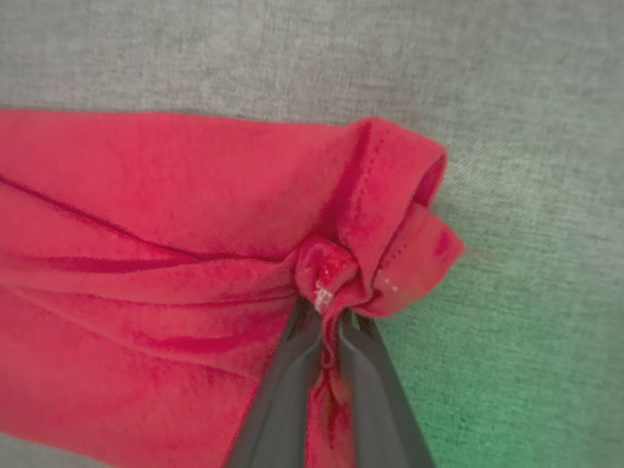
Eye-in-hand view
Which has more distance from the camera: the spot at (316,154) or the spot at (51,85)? The spot at (51,85)
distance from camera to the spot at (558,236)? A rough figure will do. 8 centimetres
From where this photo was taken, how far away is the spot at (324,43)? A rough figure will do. 8 centimetres
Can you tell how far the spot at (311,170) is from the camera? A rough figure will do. 8 centimetres
